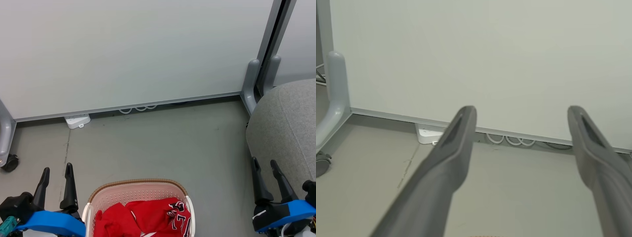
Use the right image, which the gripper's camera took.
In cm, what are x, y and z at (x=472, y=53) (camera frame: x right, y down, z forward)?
(-0.5, -16.6, 63.7)

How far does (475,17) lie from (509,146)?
17.52 inches

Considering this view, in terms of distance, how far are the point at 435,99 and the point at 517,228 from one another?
40.3 cm

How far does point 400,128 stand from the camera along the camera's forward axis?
0.85 m

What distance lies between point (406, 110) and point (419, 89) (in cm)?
8.6

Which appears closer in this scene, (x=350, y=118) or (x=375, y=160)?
(x=375, y=160)

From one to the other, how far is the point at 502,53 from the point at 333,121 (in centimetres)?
47.1

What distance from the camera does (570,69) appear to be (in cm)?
63.4

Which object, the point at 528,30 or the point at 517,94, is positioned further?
the point at 517,94

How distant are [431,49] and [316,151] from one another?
0.35m

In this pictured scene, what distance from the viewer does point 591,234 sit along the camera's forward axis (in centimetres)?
62.4

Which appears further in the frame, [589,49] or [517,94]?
[517,94]

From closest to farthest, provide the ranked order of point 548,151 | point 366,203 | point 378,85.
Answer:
point 366,203
point 378,85
point 548,151

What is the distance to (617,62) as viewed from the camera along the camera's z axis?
23.84 inches

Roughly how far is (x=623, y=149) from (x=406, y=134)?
72.1cm

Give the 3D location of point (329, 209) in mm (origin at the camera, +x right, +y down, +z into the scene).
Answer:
(-305, 194, 621)

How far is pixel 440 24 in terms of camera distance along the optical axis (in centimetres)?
60.1

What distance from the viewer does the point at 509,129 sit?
77.7 centimetres

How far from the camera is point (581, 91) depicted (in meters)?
0.67

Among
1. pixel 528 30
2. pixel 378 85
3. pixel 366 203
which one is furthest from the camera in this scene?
pixel 378 85

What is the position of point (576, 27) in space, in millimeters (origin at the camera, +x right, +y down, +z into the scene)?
(248, -225, 564)

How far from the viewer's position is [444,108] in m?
0.75

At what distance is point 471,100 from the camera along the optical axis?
72.1 cm
